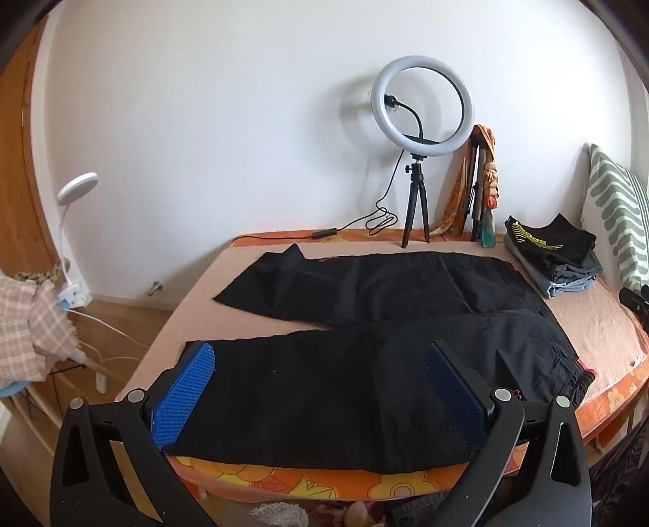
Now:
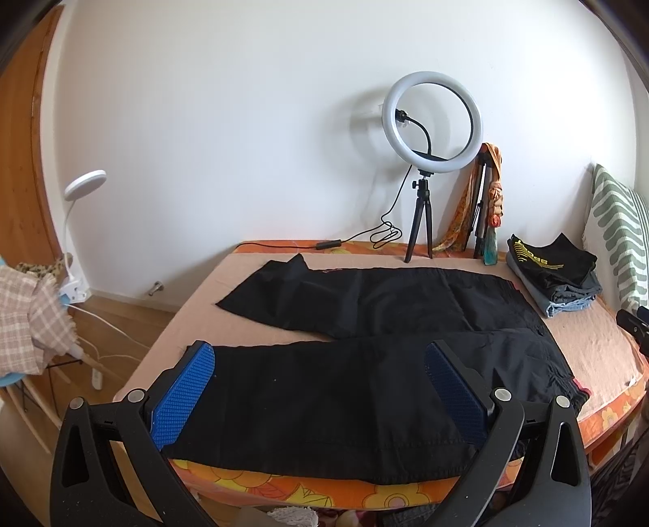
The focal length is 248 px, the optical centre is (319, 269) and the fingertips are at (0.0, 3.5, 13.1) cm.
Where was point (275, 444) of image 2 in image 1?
[276, 436]
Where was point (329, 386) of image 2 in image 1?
[330, 375]
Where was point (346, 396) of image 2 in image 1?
[347, 385]
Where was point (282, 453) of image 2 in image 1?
[284, 445]
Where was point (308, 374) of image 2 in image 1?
[308, 364]
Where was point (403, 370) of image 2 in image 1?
[404, 356]
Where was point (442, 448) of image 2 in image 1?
[446, 435]
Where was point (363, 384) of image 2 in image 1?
[364, 372]
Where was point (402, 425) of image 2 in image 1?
[405, 413]
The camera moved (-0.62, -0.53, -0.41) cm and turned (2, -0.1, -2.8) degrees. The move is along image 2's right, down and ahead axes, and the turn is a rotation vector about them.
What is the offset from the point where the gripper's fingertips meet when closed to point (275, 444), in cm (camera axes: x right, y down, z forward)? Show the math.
In image 1: (276, 436)
Lens distortion: too large to triangulate
Depth by eye ≈ 22.0 cm
Right of the camera ≈ -4.9 cm
Down from the camera ≈ 19.1 cm
Offset = (right, down, depth) - fingertips = (-4.9, 19.1, 22.0) - (0.0, 3.5, 13.1) = (-4.9, 15.6, 8.9) cm
Would the fingertips close on that exact spot? no
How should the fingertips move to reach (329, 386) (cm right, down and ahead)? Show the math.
In image 1: (330, 375)
Lens distortion: small
Without the rotation = (330, 375) rotated by (-2, 0.1, 2.8) degrees = (325, 386)
Disparity in x = 325 - 329 = -4 px, too small to triangulate
Depth by eye ≈ 28.6 cm
Right of the camera ≈ 1.2 cm
Down from the camera ≈ 14.6 cm
Offset = (right, down, depth) - fingertips = (1.2, 14.6, 28.6) - (0.0, 3.5, 13.1) = (1.2, 11.1, 15.5) cm
Would the fingertips close on that exact spot? no
